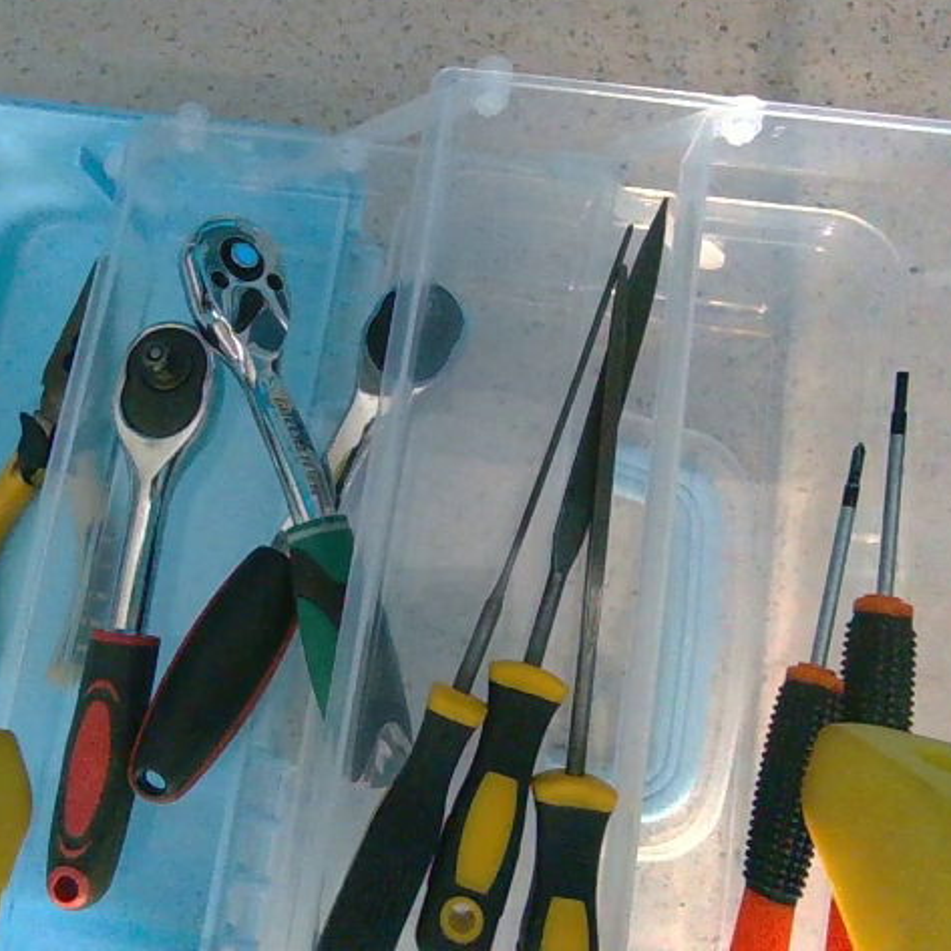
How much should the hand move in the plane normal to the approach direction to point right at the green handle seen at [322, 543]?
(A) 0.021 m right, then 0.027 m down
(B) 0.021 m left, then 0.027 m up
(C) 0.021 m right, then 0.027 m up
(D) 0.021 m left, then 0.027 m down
D
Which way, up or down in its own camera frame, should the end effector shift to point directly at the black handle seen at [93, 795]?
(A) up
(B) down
B
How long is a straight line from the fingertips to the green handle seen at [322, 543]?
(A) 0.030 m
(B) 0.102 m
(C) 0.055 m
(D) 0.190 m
B
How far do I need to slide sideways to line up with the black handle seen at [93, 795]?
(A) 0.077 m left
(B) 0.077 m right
A
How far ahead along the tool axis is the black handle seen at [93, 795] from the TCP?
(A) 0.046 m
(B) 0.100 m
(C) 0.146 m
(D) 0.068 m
D
